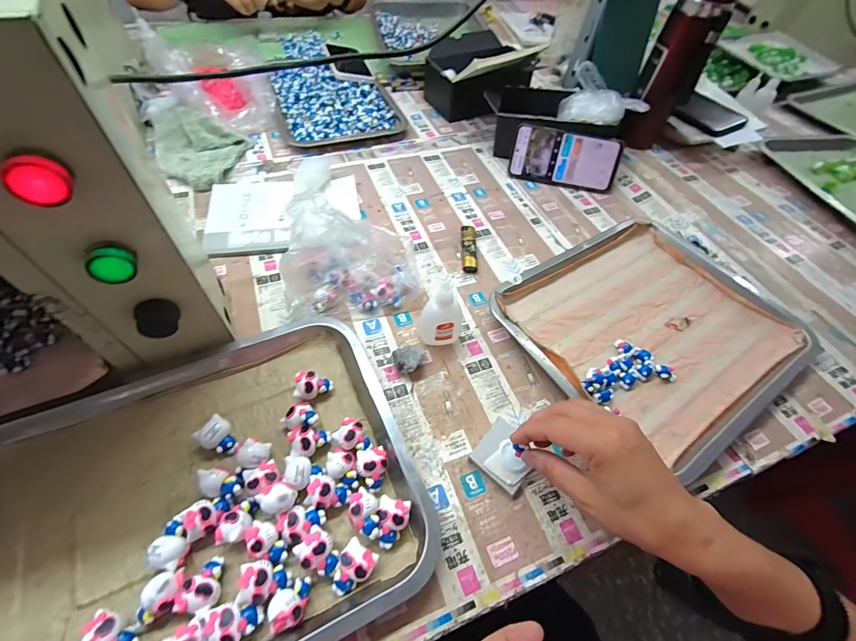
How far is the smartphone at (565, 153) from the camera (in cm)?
59.5
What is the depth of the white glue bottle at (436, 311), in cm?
38.4
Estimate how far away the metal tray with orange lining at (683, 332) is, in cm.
44.2
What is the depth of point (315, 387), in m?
0.35
